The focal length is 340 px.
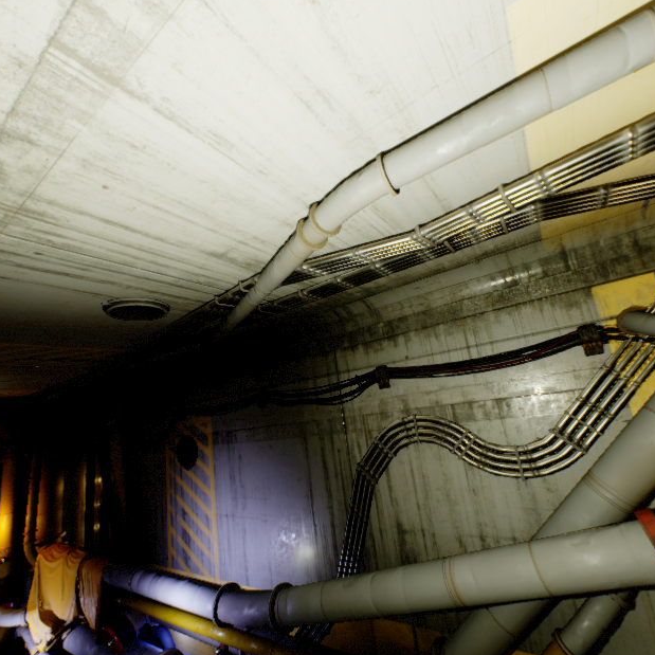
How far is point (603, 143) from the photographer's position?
8.49 feet

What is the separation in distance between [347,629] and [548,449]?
464 cm

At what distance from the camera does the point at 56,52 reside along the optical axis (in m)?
1.59

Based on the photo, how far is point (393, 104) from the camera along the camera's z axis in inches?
83.2

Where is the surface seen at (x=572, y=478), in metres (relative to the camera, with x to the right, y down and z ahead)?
(3.17, 1.95, 4.36)

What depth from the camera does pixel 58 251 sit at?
3220mm

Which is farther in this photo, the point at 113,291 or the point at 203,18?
the point at 113,291

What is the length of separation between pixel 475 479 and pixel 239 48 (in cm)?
557

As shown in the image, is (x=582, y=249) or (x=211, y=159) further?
(x=582, y=249)

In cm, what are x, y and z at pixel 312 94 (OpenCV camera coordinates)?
(-9, -136, 198)

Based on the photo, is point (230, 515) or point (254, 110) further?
point (230, 515)

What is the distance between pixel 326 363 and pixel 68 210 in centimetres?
483

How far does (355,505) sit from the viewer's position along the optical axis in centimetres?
596

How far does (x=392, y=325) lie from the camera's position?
6037mm

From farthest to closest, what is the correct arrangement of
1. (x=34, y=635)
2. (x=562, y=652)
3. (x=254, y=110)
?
(x=34, y=635) > (x=562, y=652) > (x=254, y=110)

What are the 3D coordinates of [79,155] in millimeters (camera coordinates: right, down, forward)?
(-1585, -1104, 2174)

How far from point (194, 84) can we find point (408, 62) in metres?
1.18

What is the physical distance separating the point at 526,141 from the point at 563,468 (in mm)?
3999

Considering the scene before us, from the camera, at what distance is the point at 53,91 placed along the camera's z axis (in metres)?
1.76

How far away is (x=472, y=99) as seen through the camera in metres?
2.16

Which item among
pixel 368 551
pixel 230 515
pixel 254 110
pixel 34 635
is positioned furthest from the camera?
pixel 34 635

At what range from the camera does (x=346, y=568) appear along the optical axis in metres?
5.91

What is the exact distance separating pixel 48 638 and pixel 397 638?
31.3 ft
